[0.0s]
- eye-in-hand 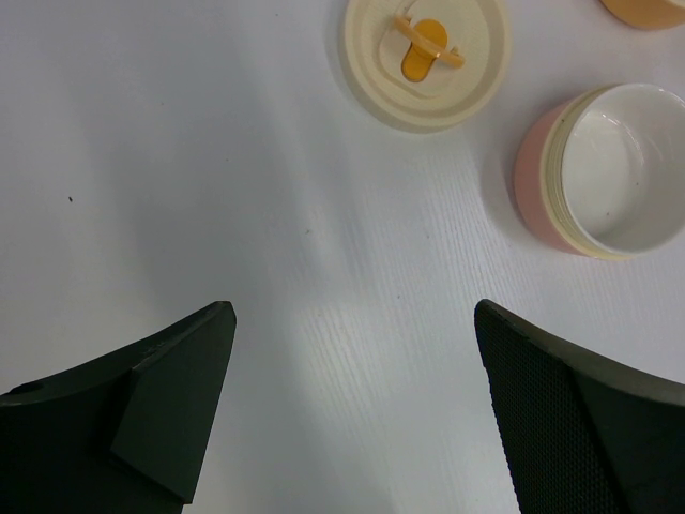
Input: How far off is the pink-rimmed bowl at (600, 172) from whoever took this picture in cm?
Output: About 30.2 centimetres
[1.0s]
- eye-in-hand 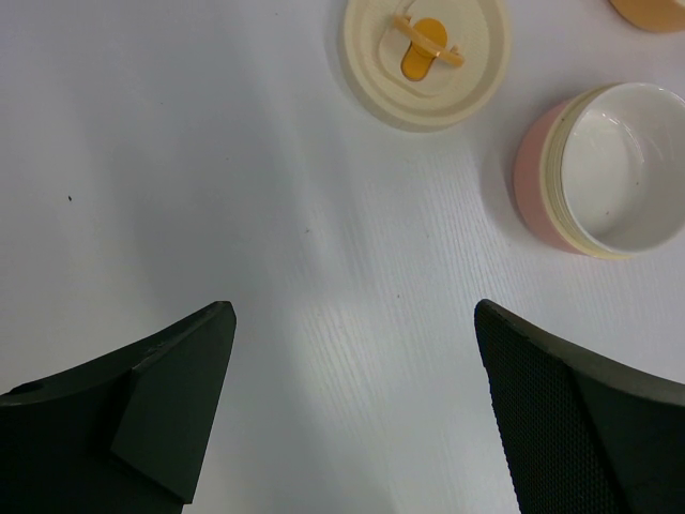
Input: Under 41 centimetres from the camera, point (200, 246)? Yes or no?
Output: Yes
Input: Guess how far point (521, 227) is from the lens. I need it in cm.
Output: About 30.9 centimetres
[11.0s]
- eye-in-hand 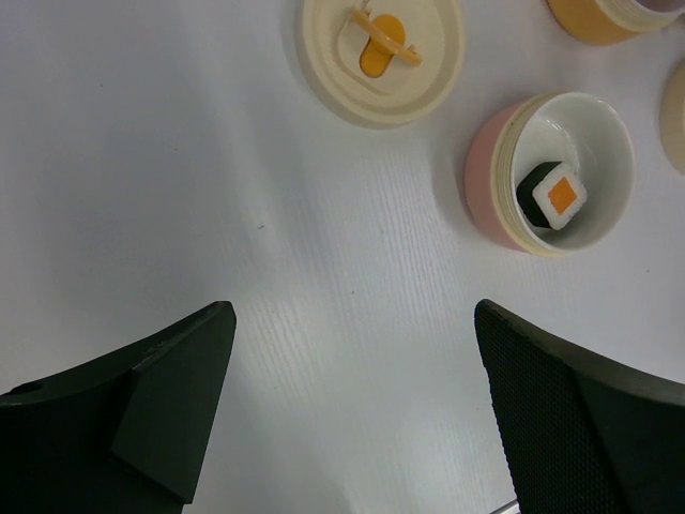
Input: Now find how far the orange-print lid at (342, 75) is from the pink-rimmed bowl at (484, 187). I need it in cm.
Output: About 12.2 centimetres
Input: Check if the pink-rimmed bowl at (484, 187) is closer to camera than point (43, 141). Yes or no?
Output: No
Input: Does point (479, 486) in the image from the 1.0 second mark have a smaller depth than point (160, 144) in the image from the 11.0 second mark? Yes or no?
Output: No
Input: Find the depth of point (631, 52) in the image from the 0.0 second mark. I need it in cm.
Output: About 31.3 centimetres
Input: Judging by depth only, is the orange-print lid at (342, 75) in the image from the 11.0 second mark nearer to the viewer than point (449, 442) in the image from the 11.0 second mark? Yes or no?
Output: Yes
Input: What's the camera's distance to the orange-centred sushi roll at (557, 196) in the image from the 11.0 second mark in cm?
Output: About 30.4 centimetres
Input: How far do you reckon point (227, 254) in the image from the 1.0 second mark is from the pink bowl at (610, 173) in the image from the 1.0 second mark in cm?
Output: About 28.0 centimetres
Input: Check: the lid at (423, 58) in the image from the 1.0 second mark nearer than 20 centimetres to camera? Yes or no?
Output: No
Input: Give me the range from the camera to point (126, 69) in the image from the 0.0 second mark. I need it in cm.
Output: About 25.9 centimetres
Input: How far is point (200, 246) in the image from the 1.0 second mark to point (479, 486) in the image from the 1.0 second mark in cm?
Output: About 27.4 centimetres
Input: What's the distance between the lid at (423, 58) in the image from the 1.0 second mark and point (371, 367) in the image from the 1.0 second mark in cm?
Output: About 21.1 centimetres
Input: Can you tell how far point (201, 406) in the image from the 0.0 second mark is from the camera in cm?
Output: About 11.9 centimetres
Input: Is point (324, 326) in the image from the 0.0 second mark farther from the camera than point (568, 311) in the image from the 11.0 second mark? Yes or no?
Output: No
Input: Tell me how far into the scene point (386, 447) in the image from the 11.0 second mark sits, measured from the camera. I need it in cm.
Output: About 32.6 centimetres
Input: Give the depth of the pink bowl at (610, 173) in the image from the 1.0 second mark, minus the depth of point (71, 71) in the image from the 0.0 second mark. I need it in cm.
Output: 4.9 centimetres
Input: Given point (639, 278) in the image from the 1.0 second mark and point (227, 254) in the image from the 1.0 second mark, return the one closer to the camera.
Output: Point (227, 254) in the image from the 1.0 second mark
